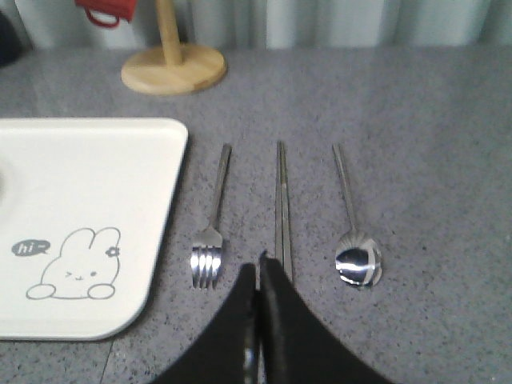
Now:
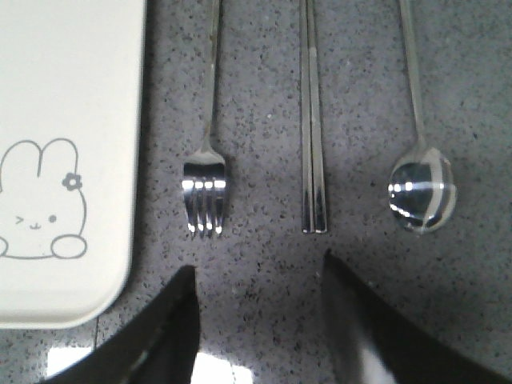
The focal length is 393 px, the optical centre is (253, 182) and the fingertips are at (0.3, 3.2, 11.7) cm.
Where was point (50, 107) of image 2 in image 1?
[107, 210]
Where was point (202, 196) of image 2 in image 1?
[204, 258]
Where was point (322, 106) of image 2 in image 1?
[290, 213]
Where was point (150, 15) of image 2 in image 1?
[182, 168]
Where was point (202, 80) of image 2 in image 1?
[212, 199]
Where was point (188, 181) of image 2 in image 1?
[195, 249]
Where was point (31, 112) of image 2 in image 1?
[93, 212]
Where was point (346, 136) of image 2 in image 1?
[306, 230]
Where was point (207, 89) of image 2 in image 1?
[214, 204]
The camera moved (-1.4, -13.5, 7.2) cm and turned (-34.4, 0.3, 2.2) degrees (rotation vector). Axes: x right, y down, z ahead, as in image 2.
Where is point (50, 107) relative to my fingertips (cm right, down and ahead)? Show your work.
Match in image 1: (107, 210)
Lens distortion: small
Without the rotation = (107, 210) rotated by (34.4, -0.3, -2.2) degrees = (79, -41)
Parallax in y = -41 - 107 = -148 px
Pixels from centre = -41 - 182 = -223 px
Depth = (focal length × move down - pixels from centre × move ahead) / parallax = (393 × (-13.5) - (-223) × 7.2) / (-148) = (-5305.5 - (-1605.6)) / (-148) = -3699.9 / (-148) = 25.0 cm
Right of the camera = (x - centre x) × depth / focal length = (50 - 253) × 25.0 / 393 = -12.9 cm
Down from the camera = (y - centre y) × depth / focal length = (107 - 182) × 25.0 / 393 = -4.8 cm
Offset = (right, down, depth) - fingertips = (-12.9, -4.8, 25.0) - (0.3, 3.2, 11.7) = (-13.2, -8.0, 13.3) cm
If I closed now, would that point be between the fingertips? no
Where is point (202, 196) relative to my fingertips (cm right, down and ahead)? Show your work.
Match in image 1: (204, 258)
Lens distortion: small
Without the rotation = (204, 258) rotated by (34.4, -0.3, -2.2) degrees = (197, 14)
Parallax in y = 14 - 196 = -182 px
Pixels from centre = 14 - 182 = -168 px
Depth = (focal length × move down - pixels from centre × move ahead) / parallax = (393 × (-13.5) - (-168) × 7.2) / (-182) = (-5305.5 - (-1209.6)) / (-182) = -4095.9 / (-182) = 22.5 cm
Right of the camera = (x - centre x) × depth / focal length = (202 - 253) × 22.5 / 393 = -2.9 cm
Down from the camera = (y - centre y) × depth / focal length = (196 - 182) × 22.5 / 393 = 0.8 cm
Offset = (right, down, depth) - fingertips = (-2.9, 0.8, 22.5) - (0.3, 3.2, 11.7) = (-3.2, -2.4, 10.8) cm
If I closed now, would that point be between the fingertips? no
